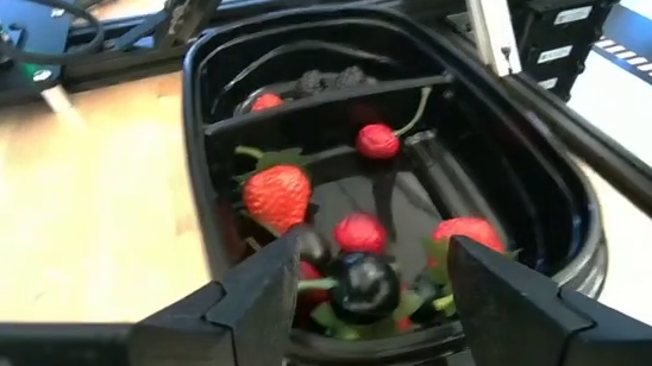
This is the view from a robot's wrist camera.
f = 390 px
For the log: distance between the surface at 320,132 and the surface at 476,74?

Approx. 95 millimetres

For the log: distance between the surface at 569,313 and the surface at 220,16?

Approx. 339 millimetres

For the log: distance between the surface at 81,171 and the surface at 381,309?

Approx. 202 millimetres

